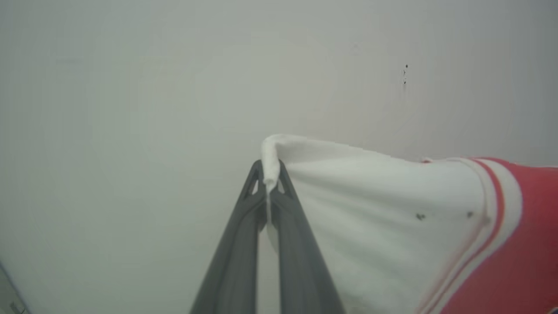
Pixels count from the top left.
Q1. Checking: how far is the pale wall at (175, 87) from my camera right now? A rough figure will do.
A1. The pale wall at (175, 87) is at a depth of 16 inches.

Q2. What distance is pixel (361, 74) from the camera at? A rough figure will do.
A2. From where the picture was taken, pixel (361, 74) is about 18 inches away.

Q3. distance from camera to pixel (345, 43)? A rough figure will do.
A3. In this image, the depth of pixel (345, 43) is roughly 17 inches.

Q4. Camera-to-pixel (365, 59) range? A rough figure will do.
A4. In this image, the depth of pixel (365, 59) is roughly 18 inches.

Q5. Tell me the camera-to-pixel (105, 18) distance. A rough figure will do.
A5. The depth of pixel (105, 18) is 14 inches.

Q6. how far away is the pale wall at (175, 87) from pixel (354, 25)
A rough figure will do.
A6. distance from pixel (354, 25) to the pale wall at (175, 87) is roughly 15 inches

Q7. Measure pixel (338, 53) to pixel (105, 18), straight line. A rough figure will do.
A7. Taking depth into account, pixel (338, 53) and pixel (105, 18) are 17 inches apart.

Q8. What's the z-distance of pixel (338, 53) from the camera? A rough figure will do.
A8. Pixel (338, 53) lies at roughly 17 inches from the camera.

